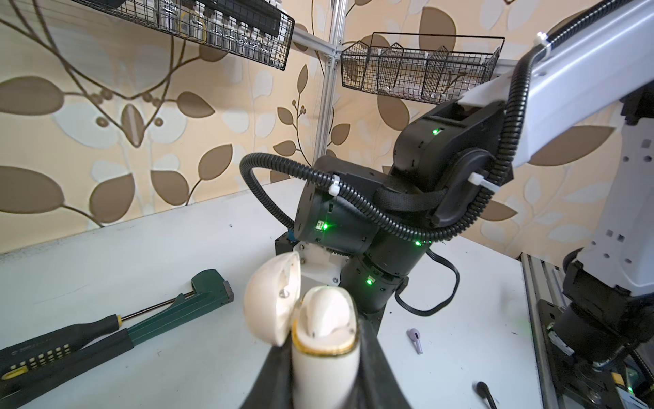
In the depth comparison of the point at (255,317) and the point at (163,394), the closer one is the point at (255,317).
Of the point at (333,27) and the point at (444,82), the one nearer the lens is the point at (444,82).
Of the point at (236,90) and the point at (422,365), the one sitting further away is the point at (236,90).
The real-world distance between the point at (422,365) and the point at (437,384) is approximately 2.3 centimetres.
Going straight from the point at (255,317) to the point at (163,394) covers 25.4 centimetres.
